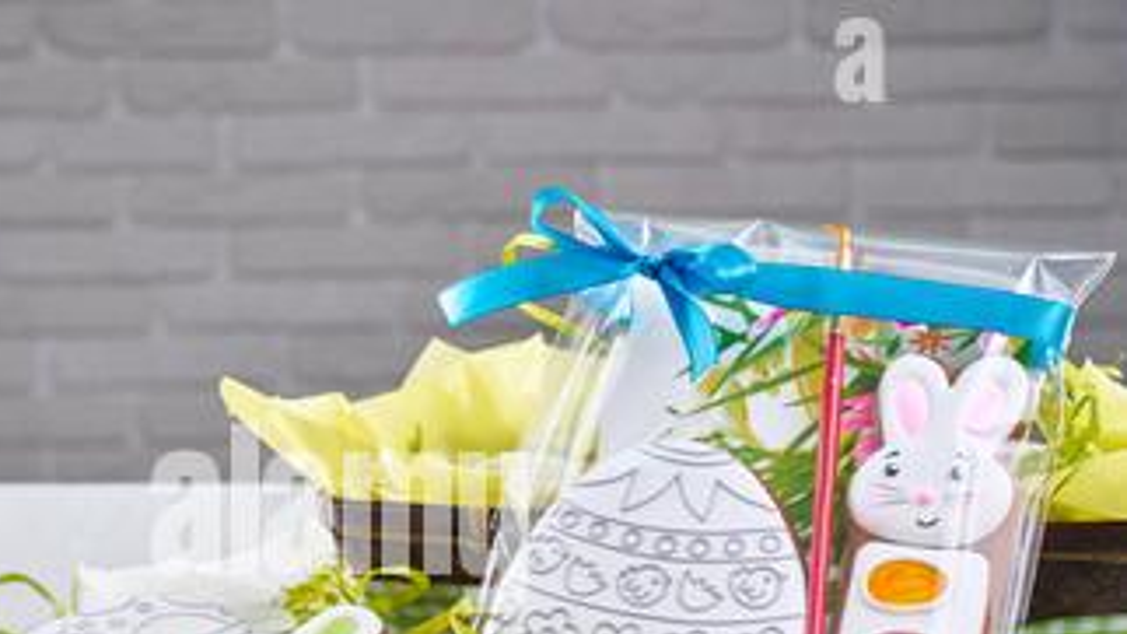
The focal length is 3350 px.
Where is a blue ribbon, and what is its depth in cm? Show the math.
Location: (740, 278)
Edge pixels: (453, 285), (1069, 320)
Span in the image = sqrt((1069 - 453)^2 + (320 - 285)^2) = 617 px
Physical span: about 19.7 cm
Depth = focal length * physical span / span in the image = 3350 * 19.7 / 617 = 107.0 cm
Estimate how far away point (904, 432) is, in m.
1.058
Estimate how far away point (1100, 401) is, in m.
1.147
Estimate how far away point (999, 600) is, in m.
1.065
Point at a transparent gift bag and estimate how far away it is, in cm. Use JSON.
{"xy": [778, 499], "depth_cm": 108.0}
